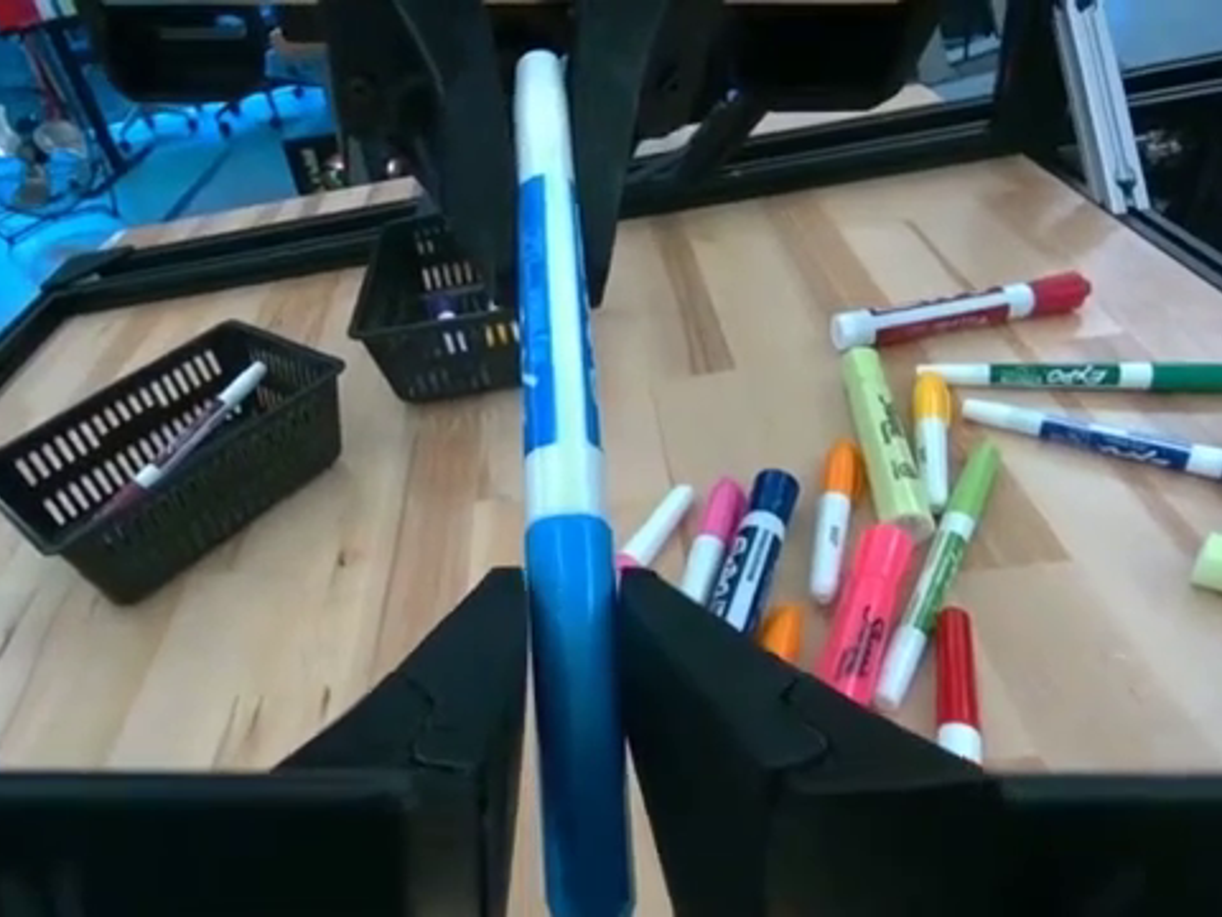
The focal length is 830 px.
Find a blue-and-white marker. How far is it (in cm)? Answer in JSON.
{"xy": [571, 576], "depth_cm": 9.9}
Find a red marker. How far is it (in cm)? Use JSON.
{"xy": [1045, 296], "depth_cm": 39.5}
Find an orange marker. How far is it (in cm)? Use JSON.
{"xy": [841, 480], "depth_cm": 32.8}
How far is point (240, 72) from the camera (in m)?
0.191
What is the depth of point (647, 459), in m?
0.377
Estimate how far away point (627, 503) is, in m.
0.356
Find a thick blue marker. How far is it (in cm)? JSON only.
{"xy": [739, 597], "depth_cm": 28.4}
